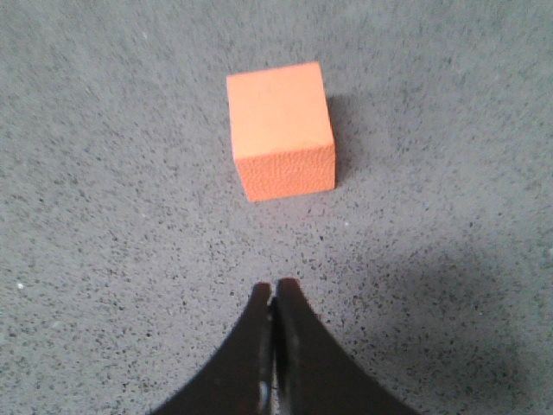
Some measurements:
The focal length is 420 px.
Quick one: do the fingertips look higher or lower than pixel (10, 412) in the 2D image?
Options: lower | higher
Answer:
higher
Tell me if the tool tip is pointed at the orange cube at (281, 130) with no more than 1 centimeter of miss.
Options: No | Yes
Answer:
No
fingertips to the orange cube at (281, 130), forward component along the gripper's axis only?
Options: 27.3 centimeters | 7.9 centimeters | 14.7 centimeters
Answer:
14.7 centimeters
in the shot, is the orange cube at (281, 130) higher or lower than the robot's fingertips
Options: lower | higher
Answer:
higher
